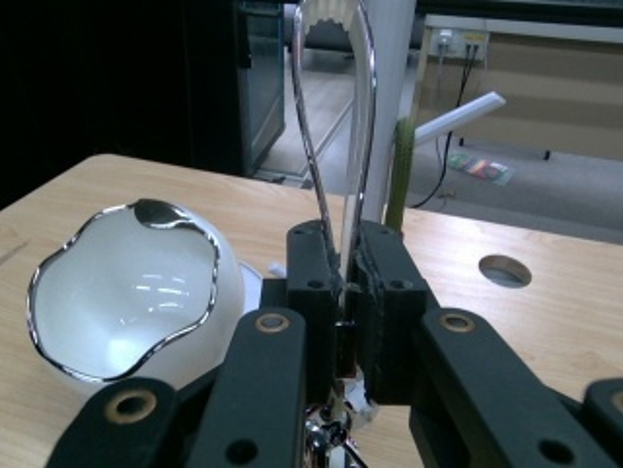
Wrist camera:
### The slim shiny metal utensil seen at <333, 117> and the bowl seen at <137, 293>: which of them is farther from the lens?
the slim shiny metal utensil

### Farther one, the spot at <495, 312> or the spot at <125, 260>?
the spot at <495, 312>

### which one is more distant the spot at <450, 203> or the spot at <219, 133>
the spot at <450, 203>

